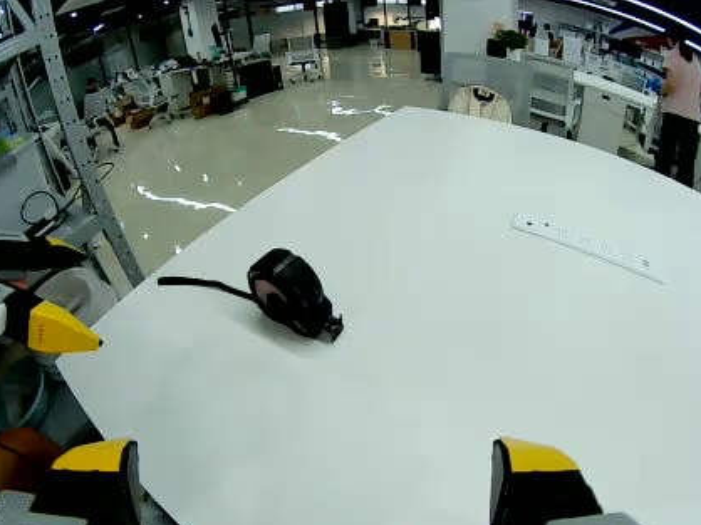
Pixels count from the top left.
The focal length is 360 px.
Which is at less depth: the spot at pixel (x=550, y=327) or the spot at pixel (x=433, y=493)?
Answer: The spot at pixel (x=433, y=493)
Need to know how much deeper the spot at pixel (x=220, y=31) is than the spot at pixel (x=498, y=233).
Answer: About 406.8 cm
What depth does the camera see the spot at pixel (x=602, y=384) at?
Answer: About 30.3 cm
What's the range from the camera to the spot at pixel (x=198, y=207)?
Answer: About 240.3 cm
